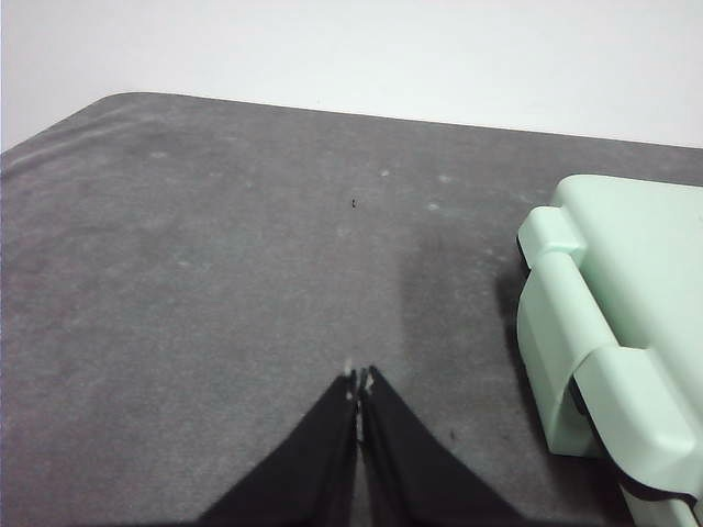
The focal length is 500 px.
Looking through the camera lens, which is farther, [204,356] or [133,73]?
[133,73]

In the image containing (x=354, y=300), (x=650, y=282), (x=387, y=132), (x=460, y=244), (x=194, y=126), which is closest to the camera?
(x=650, y=282)

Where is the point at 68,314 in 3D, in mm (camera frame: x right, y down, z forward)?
(-178, 31, 307)

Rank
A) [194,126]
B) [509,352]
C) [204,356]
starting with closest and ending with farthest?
[204,356]
[509,352]
[194,126]

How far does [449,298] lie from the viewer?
0.353 metres

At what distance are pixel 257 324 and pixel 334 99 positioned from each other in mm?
461

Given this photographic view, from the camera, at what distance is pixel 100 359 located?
0.278 meters

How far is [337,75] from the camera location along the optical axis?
2.200ft

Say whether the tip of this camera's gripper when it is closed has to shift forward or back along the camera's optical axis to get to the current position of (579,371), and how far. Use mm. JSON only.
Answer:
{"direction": "forward", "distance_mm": 89}

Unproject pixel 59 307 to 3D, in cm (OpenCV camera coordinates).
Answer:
(-18.6, 2.7, 31.1)

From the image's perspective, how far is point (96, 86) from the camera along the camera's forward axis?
689 mm

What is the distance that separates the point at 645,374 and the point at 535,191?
358 millimetres

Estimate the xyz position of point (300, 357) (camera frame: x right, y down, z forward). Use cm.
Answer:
(-3.5, 5.5, 29.2)

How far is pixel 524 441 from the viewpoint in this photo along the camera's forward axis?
0.835 ft

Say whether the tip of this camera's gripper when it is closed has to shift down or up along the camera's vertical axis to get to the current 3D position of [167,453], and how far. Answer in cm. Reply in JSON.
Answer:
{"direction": "down", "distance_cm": 5.9}

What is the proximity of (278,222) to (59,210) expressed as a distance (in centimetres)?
17.6

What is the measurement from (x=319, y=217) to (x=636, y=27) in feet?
1.612

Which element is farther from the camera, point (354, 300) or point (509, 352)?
point (354, 300)

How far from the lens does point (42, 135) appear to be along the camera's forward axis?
539mm

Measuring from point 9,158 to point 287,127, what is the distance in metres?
0.294

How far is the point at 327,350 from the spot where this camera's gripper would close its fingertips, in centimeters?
17.7

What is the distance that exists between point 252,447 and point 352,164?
0.365 meters

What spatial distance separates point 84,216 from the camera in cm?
40.3

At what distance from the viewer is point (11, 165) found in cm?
47.2

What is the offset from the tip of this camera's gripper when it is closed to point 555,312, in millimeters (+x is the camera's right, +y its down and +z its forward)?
(92, -7, 116)

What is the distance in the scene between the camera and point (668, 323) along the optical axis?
7.97 inches

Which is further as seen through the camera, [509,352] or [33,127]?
[33,127]
